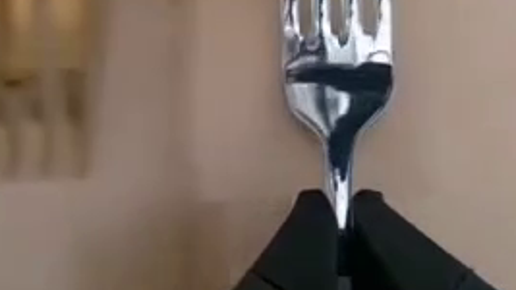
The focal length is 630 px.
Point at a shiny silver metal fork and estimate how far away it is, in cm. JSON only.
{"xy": [337, 58], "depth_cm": 11.7}
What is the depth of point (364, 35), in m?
0.119
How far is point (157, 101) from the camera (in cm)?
11.6
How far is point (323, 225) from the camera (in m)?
0.091
